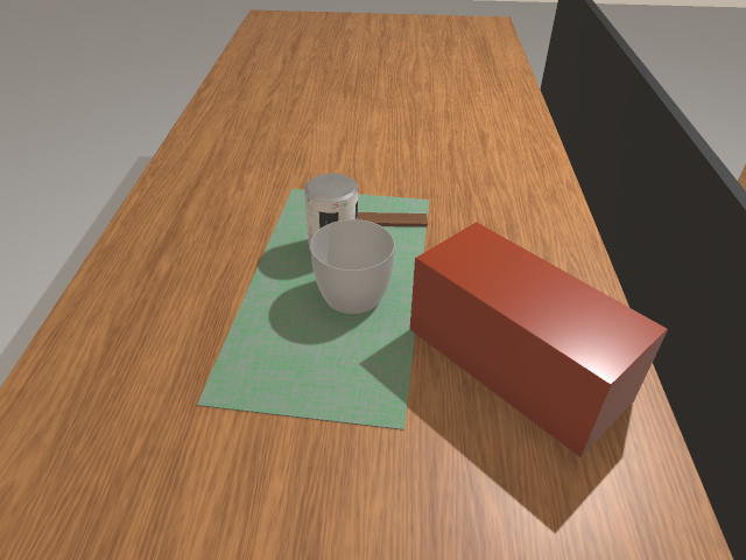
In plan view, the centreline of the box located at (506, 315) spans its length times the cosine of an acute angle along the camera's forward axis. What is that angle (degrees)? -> 43
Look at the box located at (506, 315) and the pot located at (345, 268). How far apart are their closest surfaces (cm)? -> 4.7
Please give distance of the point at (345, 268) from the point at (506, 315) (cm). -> 29.0
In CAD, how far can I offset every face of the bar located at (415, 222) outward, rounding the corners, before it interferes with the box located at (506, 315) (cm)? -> 16.0
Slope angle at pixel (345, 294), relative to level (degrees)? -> 82
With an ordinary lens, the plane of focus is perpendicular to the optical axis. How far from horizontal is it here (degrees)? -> 49
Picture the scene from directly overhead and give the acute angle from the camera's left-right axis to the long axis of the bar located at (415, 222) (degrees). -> 1
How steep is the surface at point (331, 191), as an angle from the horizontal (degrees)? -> 1
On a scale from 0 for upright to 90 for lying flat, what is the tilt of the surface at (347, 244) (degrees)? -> 7
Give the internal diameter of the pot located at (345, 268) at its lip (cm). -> 10.6
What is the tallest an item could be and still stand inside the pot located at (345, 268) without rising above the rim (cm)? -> 8.4
